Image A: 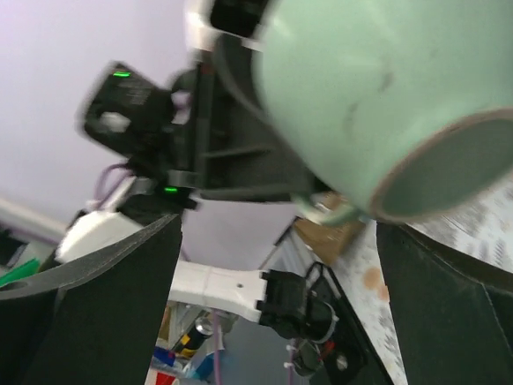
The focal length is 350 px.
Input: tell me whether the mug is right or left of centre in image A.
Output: Right.
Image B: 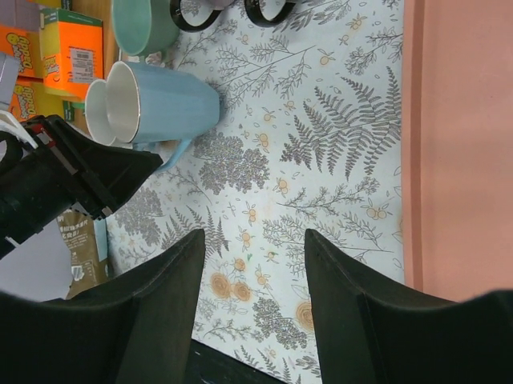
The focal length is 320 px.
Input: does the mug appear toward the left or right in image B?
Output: Left.
